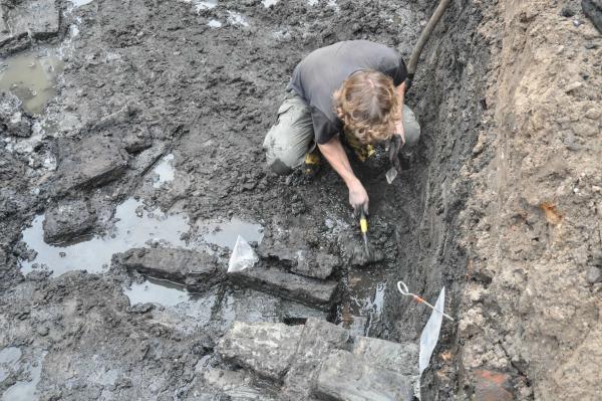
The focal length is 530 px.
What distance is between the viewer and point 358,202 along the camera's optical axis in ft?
11.7

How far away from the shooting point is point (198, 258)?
149 inches

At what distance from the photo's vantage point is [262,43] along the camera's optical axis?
524 cm

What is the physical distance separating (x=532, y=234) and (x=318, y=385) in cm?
128

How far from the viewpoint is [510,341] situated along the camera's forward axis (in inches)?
89.7

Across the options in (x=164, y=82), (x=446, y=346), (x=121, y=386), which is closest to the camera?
(x=446, y=346)

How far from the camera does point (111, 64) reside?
5.14 meters

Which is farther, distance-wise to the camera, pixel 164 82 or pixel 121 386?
pixel 164 82

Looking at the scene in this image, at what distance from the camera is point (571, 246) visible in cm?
212

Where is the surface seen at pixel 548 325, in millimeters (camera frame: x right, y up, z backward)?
(969, -488, -2080)

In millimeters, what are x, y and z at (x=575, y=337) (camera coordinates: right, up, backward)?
(1022, -508, -1978)

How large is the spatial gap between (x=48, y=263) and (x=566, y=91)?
3557 millimetres

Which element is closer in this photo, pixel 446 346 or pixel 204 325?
pixel 446 346

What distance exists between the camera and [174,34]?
5363 mm

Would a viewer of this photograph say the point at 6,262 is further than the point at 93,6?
No

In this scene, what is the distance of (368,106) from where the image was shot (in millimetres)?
3018

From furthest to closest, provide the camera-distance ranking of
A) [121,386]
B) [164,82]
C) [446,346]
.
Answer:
[164,82]
[121,386]
[446,346]

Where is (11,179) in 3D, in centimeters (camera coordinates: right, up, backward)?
(-236, 17, -432)

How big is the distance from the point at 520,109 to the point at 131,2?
4566 mm

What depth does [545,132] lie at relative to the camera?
2422 millimetres

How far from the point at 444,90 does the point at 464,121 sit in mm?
559

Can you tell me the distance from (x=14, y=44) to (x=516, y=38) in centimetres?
482

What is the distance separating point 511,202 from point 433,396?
99cm
